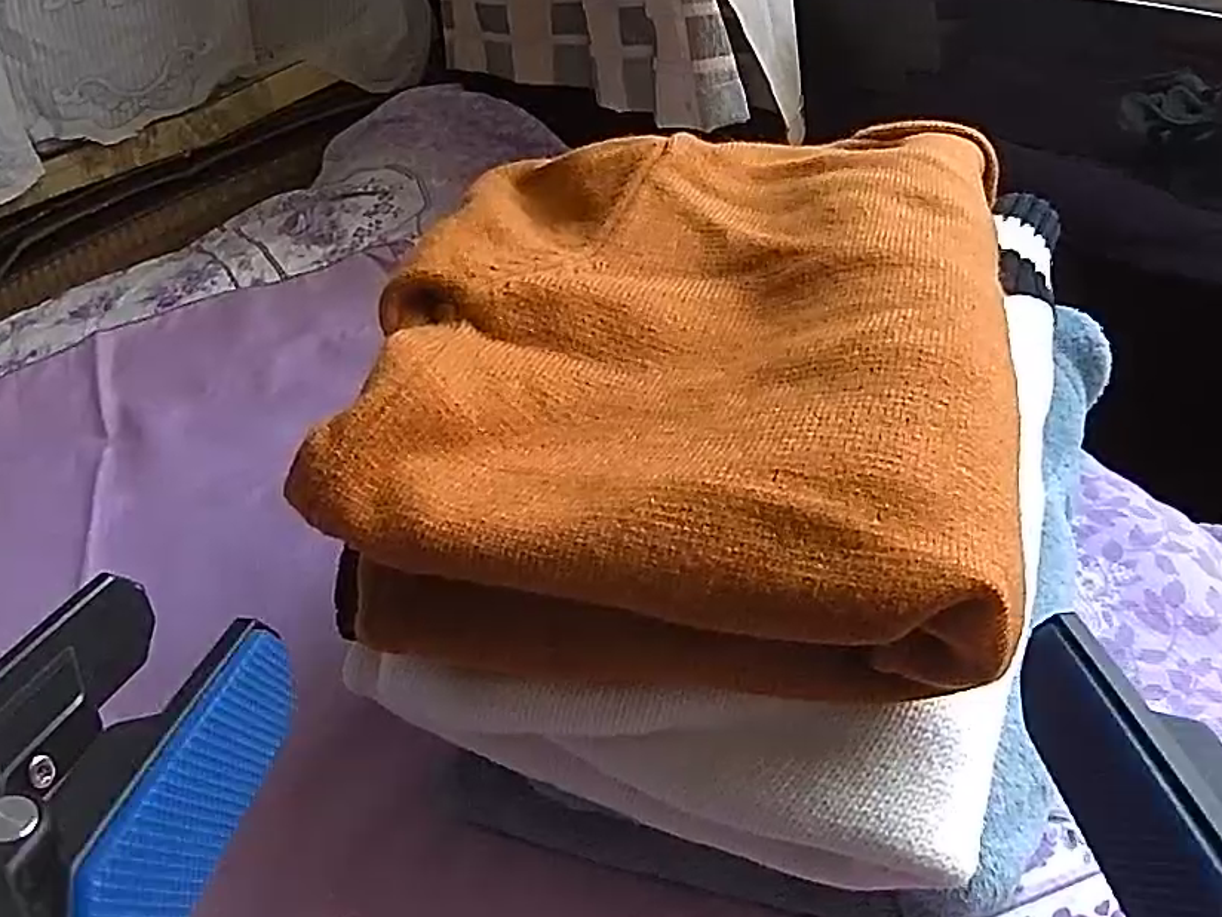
Determine whether the orange knitted garment is narrower than 10 inches. Yes or no? Yes.
